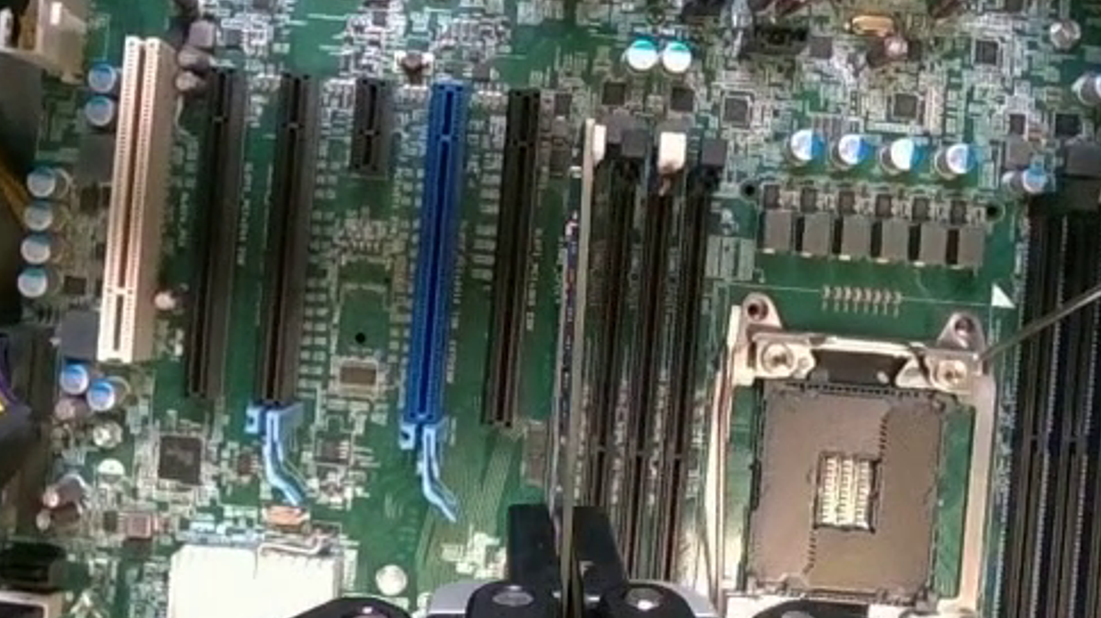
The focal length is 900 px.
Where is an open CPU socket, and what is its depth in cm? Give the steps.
Position in the image: (855, 475)
Edges: (756, 452), (990, 471)
Span in the image = √((990 - 756)² + (471 - 452)²) = 235 px
Actual span ≈ 6.4 cm
Depth = focal length × actual span / span in the image = 900 × 6.4 / 235 = 24.5 cm
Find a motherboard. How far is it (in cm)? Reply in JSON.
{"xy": [354, 19], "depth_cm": 24.9}
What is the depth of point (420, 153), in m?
0.25
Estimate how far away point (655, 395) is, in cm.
24.3
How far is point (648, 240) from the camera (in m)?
0.24
